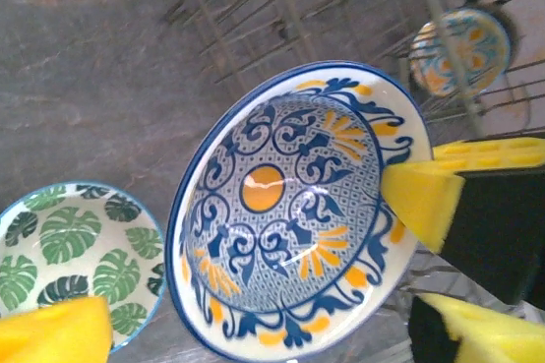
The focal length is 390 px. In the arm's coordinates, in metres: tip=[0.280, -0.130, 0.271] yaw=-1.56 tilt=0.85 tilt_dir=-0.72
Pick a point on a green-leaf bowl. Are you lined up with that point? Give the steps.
Green-leaf bowl: at (65, 255)
Spot straight below the gripper: (184, 293)
Offset right in the picture ≈ 0.001 m
Offset up in the picture ≈ 0.001 m
Picture right, in the arm's axes = (cos(yaw), sin(yaw)) = (cos(-1.56), sin(-1.56)) = (0.011, -1.000)
Picture up, in the arm's axes = (-sin(yaw), cos(yaw)) = (1.000, 0.011)
Move = offset right × picture right + offset up × picture up = 0.001 × (0.011, -1.000) + 0.001 × (1.000, 0.011) = (0.001, -0.001) m
Target = tip + move = (0.280, -0.130) + (0.001, -0.001) = (0.281, -0.131) m
Length of the move = √(0.001² + (-0.001)²) = 0.001 m
Lined up (within 0.02 m)? 0.001 < 0.02, so yes
